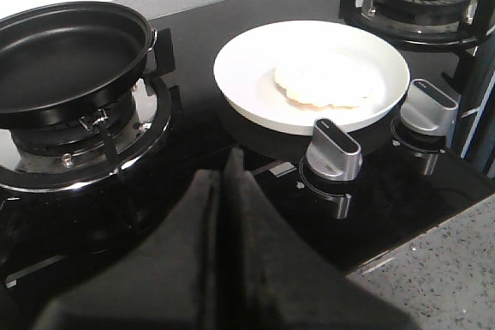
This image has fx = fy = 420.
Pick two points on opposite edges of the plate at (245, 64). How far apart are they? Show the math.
True size ≈ 17.6 cm
Edge pixels: (215, 78), (408, 78)
Size in pixels = 408 - 215 = 193 px
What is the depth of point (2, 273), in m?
0.28
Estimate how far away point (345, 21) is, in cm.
52.5
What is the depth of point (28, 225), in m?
0.31
